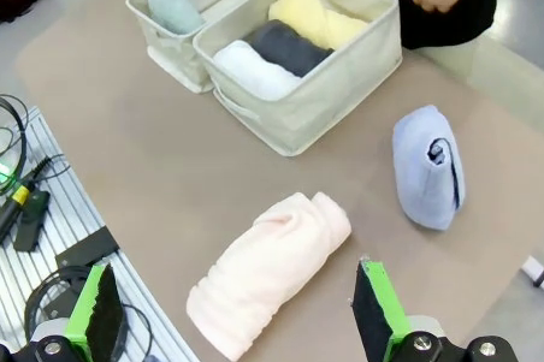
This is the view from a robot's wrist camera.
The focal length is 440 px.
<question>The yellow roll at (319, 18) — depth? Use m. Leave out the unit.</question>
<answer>0.702</answer>
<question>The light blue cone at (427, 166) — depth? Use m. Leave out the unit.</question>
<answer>0.411</answer>
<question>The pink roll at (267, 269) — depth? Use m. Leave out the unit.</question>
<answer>0.503</answer>
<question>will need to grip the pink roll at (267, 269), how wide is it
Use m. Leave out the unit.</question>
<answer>0.102</answer>
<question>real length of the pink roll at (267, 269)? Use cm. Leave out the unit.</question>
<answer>23.6</answer>
